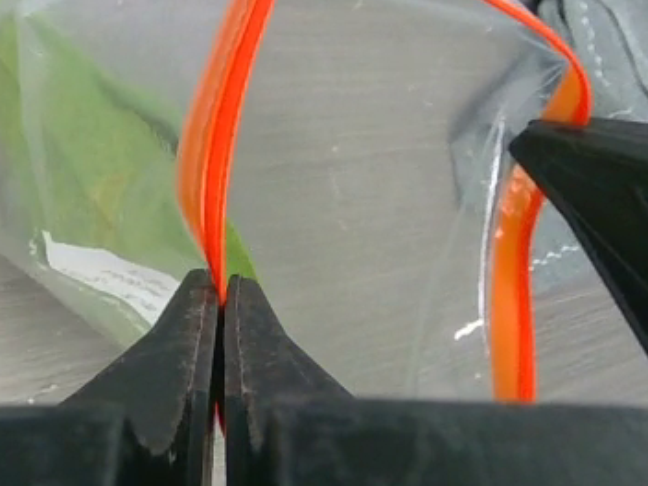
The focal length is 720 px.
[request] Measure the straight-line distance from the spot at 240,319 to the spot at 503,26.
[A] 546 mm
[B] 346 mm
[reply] A
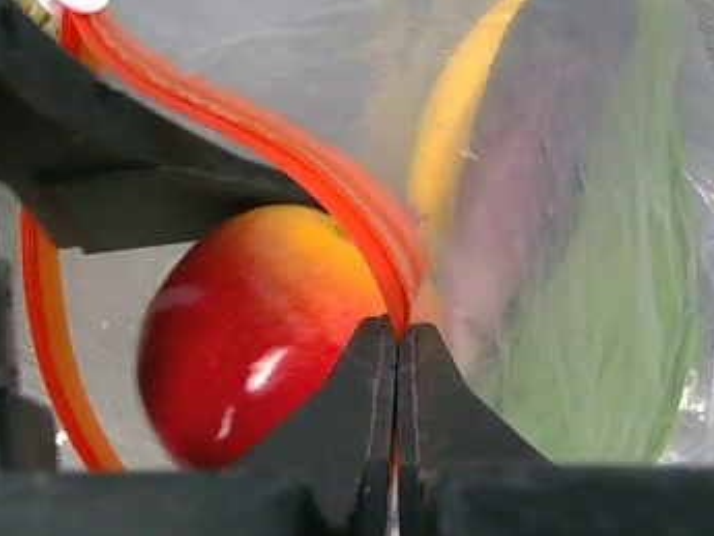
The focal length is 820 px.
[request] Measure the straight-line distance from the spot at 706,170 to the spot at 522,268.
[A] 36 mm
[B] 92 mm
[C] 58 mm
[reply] B
